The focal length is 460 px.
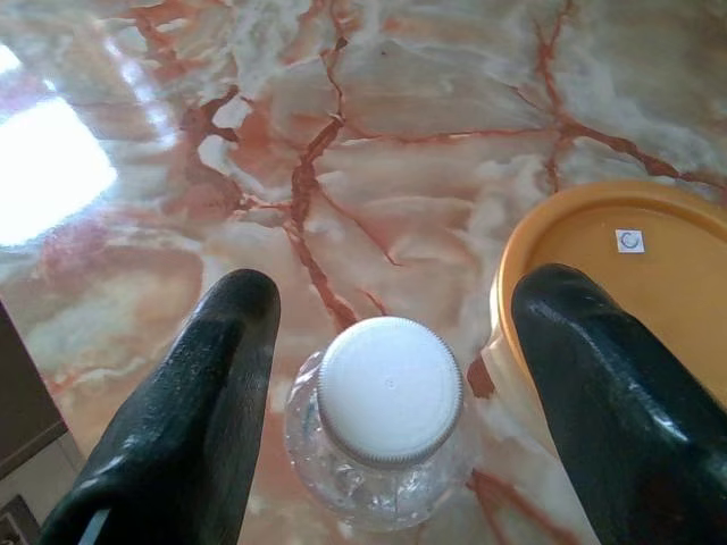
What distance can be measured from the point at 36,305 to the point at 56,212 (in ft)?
0.204

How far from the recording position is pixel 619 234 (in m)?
0.206

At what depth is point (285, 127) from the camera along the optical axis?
0.309 meters

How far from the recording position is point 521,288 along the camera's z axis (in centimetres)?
10.1

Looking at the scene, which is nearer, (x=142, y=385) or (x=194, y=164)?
(x=142, y=385)

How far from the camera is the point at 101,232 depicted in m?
0.269

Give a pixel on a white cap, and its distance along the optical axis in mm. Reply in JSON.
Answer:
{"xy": [389, 391], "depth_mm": 88}

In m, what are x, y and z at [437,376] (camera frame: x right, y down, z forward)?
(0.014, 0.021, 0.089)

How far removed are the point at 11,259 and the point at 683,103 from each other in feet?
1.448

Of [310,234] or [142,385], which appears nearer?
[142,385]

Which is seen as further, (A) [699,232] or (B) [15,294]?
(B) [15,294]

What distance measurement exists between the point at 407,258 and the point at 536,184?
99 mm

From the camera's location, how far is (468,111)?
1.046 feet

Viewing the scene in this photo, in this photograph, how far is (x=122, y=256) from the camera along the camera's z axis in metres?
0.261

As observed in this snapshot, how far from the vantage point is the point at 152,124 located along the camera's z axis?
311 millimetres

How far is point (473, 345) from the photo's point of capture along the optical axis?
9.27 inches

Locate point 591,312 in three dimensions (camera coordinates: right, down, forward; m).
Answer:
(0.038, 0.008, 0.079)

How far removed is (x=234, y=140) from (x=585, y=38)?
10.99 inches
